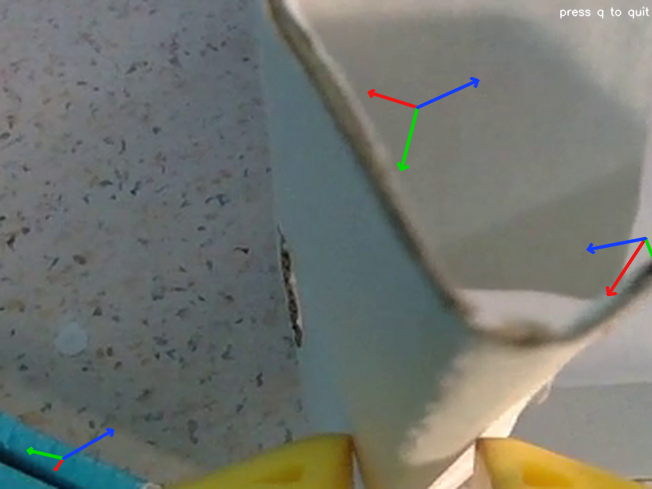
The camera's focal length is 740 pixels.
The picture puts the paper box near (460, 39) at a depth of 5 centimeters.
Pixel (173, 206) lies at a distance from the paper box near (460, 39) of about 14 centimeters.
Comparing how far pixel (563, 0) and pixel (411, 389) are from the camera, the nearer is pixel (563, 0).
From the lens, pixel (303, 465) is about 8 centimeters away.
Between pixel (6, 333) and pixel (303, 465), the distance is 12 centimeters.
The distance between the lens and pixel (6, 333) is 18 centimeters.
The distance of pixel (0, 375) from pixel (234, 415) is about 5 centimeters.
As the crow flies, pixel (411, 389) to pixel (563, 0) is 4 centimeters.
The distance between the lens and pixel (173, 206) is 19 centimeters.
